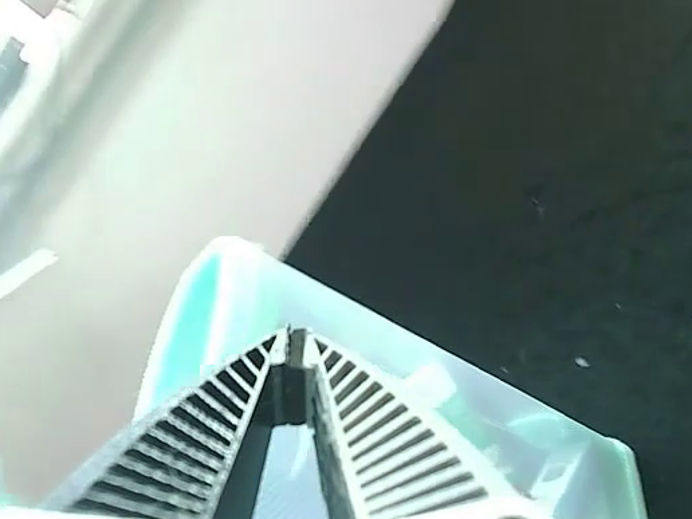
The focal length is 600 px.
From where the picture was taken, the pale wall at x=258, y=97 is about 0.616 m away.
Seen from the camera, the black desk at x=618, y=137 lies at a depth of 0.368 m.
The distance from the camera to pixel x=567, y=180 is 0.383 m.
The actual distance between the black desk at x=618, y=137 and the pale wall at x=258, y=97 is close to 0.368 m.
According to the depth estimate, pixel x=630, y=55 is 0.389 m from the camera.
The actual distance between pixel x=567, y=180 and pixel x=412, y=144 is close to 0.182 m.
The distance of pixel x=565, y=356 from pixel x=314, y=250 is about 0.308 m.
